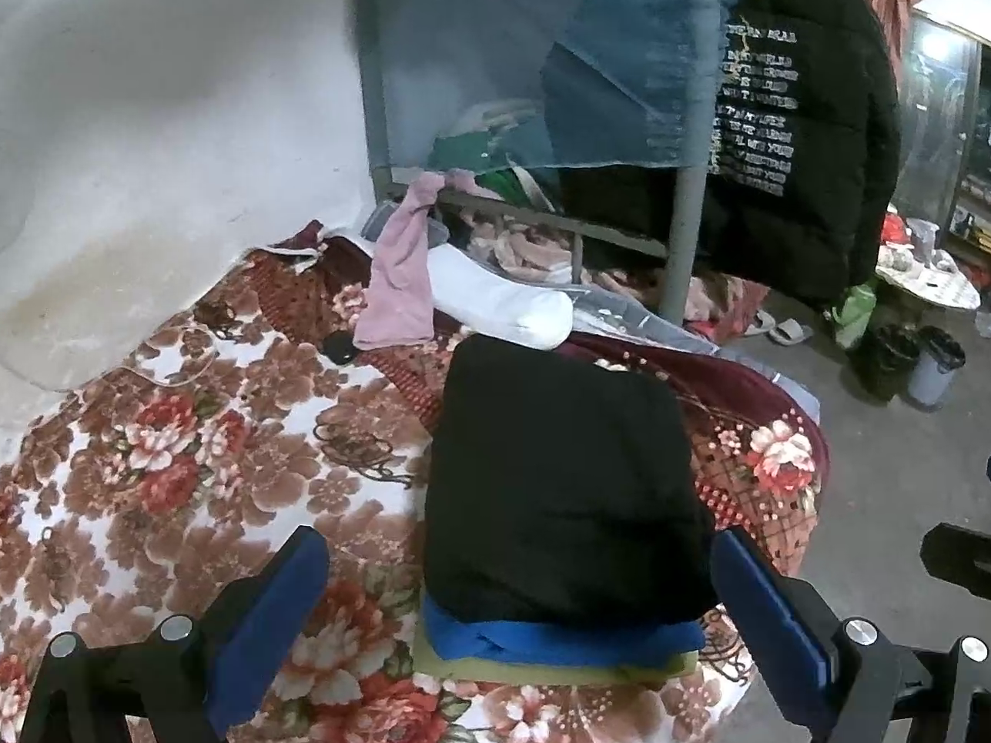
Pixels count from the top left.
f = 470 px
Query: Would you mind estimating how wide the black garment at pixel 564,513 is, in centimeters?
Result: 25.2 cm, roughly.
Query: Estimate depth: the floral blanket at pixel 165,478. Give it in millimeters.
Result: It's about 665 mm away.
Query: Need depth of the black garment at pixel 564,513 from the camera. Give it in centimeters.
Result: About 42.0 cm from the camera.
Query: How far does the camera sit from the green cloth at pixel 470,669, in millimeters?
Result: About 443 mm from the camera.
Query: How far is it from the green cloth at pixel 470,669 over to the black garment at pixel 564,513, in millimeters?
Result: It comes to 207 mm.
